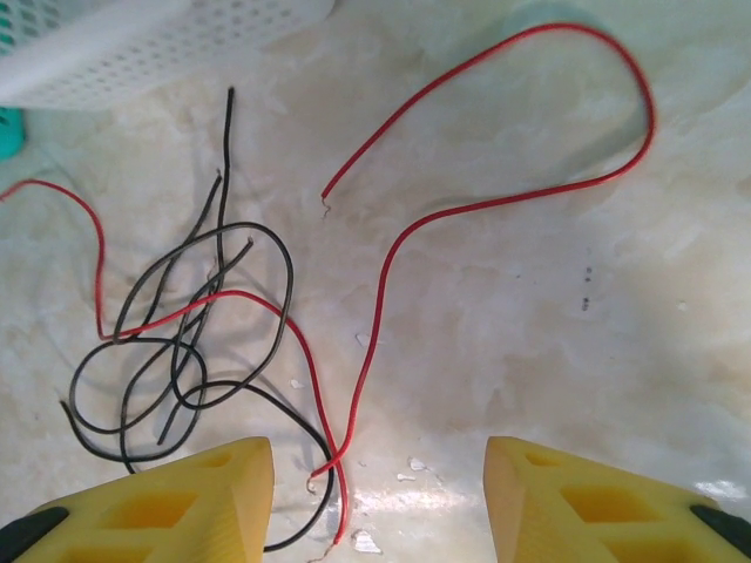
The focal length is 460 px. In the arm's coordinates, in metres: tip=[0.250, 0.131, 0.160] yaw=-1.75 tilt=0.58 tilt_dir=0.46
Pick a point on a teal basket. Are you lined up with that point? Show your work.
Teal basket: at (12, 117)
Where the gripper would land: (486, 357)
Offset right in the image ≈ -0.337 m
Offset up in the image ≈ 0.164 m
Image right, in the arm's axes = (cos(yaw), sin(yaw)) = (cos(-1.75), sin(-1.75)) = (-0.178, -0.984)
Image up, in the arm's axes = (-sin(yaw), cos(yaw)) = (0.984, -0.178)
Move = offset right × image right + offset up × image up = -0.337 × (-0.178, -0.984) + 0.164 × (0.984, -0.178) = (0.221, 0.302) m
New position = tip + move = (0.250, 0.131) + (0.221, 0.302) = (0.471, 0.433) m
Distance to move = √(0.221² + 0.302²) = 0.374 m
Lined up (within 0.02 m)? 0.374 ≥ 0.02, so no
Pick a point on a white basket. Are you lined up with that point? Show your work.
White basket: at (76, 53)
Where the gripper would land: (486, 357)
Offset right in the image ≈ -0.149 m
Offset up in the image ≈ 0.134 m
Image right, in the arm's axes = (cos(yaw), sin(yaw)) = (cos(-1.75), sin(-1.75)) = (-0.178, -0.984)
Image up, in the arm's axes = (-sin(yaw), cos(yaw)) = (0.984, -0.178)
Move = offset right × image right + offset up × image up = -0.149 × (-0.178, -0.984) + 0.134 × (0.984, -0.178) = (0.158, 0.123) m
New position = tip + move = (0.250, 0.131) + (0.158, 0.123) = (0.408, 0.254) m
Distance to move = √(0.158² + 0.123²) = 0.200 m
Lined up (within 0.02 m)? 0.200 ≥ 0.02, so no
